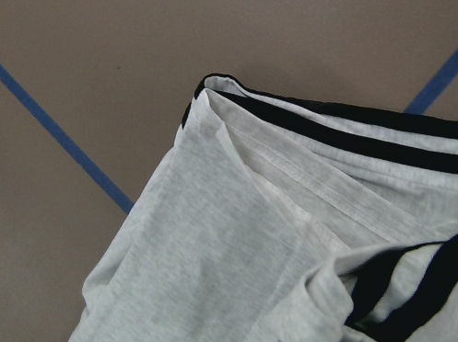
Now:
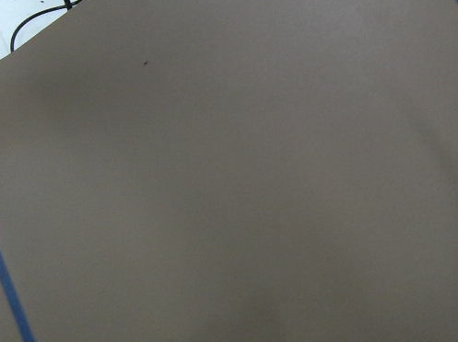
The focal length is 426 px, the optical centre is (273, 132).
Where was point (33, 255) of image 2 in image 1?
[46, 69]
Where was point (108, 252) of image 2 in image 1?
[111, 31]
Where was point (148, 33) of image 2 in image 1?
out of view
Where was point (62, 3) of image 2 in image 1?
out of view
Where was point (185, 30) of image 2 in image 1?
out of view
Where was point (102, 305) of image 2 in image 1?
[121, 79]
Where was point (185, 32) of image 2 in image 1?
out of view
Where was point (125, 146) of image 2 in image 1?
out of view
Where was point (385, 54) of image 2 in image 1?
out of view
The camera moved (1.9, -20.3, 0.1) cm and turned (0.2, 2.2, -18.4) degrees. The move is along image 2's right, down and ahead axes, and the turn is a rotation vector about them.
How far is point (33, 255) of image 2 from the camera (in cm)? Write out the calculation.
Same point in image 1: (46, 69)
Lens distortion: small
Corrected for the turn = (46, 69) rotated by (-0.2, -2.2, 18.4) degrees = (57, -3)
Disparity in y = -3 - 255 = -258 px
Pixels from centre = -3 - 132 = -135 px
Depth = (focal length * move down - pixels from centre * move ahead) / disparity = (426 * (-20.3) - (-135) * 0.1) / (-258) = (-8647.8 - (-13.5)) / (-258) = -8634.3 / (-258) = 33.5 cm
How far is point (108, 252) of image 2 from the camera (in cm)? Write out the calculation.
Same point in image 1: (111, 31)
Lens distortion: small
Corrected for the turn = (111, 31) rotated by (-0.2, -2.2, 18.4) degrees = (133, -18)
Disparity in y = -18 - 252 = -270 px
Pixels from centre = -18 - 132 = -150 px
Depth = (focal length * move down - pixels from centre * move ahead) / disparity = (426 * (-20.3) - (-150) * 0.1) / (-270) = (-8647.8 - (-15)) / (-270) = -8632.8 / (-270) = 32.0 cm
